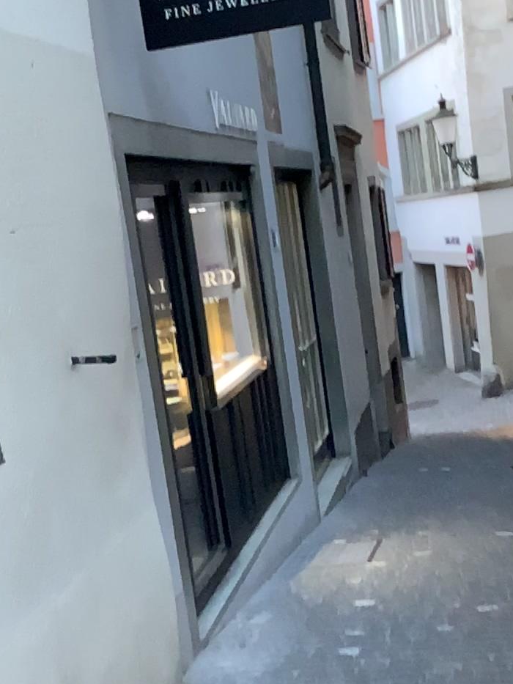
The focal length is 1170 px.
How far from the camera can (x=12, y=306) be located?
2.77m

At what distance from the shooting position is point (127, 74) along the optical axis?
4928 millimetres

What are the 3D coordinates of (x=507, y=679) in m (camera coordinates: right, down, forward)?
(0.89, 1.19, 4.08)

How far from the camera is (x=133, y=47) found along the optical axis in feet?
16.0

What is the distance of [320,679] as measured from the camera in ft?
14.2

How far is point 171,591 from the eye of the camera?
3.89 m

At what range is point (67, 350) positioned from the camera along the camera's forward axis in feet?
10.0

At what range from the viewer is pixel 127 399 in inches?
137

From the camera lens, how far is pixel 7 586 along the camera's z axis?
2580 millimetres

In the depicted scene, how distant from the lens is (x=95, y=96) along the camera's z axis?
11.4ft

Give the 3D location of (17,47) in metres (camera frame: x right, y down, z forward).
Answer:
(-0.60, -0.74, 3.01)
